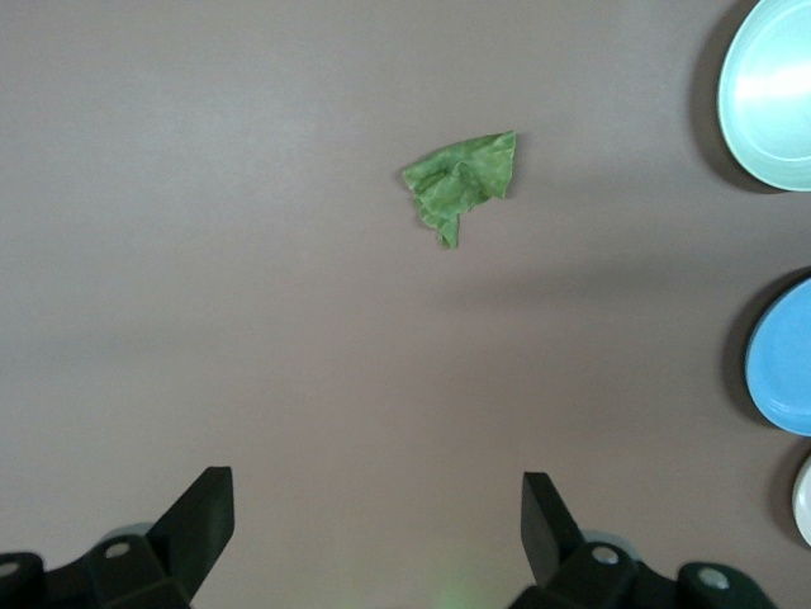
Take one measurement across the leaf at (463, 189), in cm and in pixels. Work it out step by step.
Actual size ≈ 10.2 cm
Opposite edges: (418, 212), (513, 165)
Apparent size = √((513 - 418)² + (212 - 165)²) = 106 px
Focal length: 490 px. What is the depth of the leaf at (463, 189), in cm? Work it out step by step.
Depth = focal length · actual size / apparent size = 490 · 10.2 / 106 = 47.2 cm
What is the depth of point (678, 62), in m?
0.471
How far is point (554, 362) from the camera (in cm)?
55.9
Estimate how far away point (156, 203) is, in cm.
50.6
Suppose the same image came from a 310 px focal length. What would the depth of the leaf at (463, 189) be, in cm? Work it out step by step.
Depth = focal length · actual size / apparent size = 310 · 10.2 / 106 = 29.8 cm
